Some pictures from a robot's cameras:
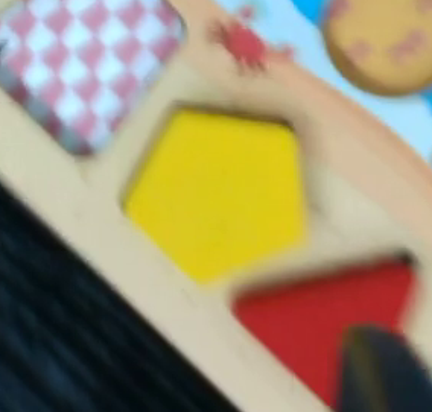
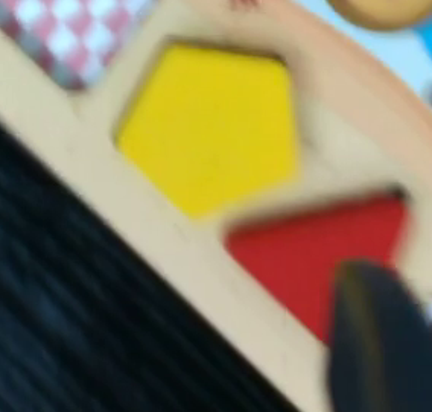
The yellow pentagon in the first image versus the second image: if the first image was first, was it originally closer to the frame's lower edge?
yes
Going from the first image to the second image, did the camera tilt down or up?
down
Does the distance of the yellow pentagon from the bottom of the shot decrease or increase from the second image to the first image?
decrease
